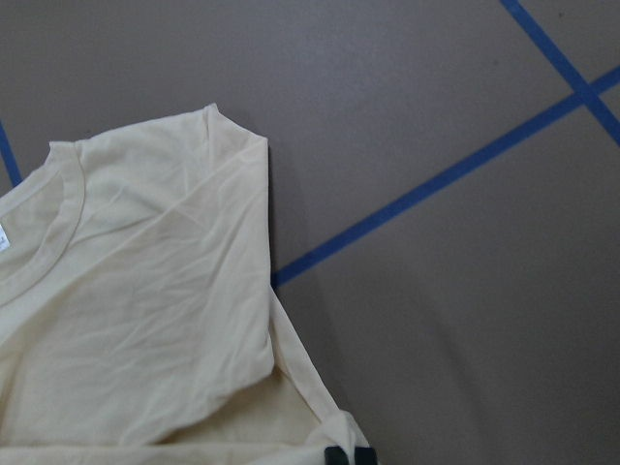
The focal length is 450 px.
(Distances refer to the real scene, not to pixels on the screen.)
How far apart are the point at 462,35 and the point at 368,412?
0.268 metres

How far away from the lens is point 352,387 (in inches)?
11.31

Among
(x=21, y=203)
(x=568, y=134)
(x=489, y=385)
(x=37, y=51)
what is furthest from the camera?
(x=37, y=51)

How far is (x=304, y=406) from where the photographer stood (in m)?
0.288

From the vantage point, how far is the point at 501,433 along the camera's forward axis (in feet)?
0.872

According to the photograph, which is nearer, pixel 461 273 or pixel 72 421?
pixel 461 273

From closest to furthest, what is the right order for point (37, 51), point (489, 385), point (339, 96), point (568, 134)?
point (489, 385)
point (568, 134)
point (339, 96)
point (37, 51)

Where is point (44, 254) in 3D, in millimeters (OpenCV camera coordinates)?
(-206, 18, 345)

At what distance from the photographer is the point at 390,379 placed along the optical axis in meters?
0.284

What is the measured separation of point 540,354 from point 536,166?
119 millimetres

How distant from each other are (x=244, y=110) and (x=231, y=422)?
223 mm

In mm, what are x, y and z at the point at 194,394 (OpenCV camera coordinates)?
(-78, 109, 298)

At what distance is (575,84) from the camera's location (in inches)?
11.75

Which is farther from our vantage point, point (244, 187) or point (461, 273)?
point (244, 187)

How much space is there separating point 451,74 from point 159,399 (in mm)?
302

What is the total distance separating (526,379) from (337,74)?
0.243 meters

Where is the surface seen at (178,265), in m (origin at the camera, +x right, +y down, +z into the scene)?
(-0.094, 0.025, 0.318)

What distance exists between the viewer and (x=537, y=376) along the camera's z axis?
0.268 m

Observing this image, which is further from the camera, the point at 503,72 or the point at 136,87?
the point at 136,87

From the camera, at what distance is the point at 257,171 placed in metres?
0.321

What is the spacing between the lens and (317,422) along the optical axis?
28.2 cm

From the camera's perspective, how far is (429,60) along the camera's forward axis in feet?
1.057

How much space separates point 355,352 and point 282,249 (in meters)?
0.085
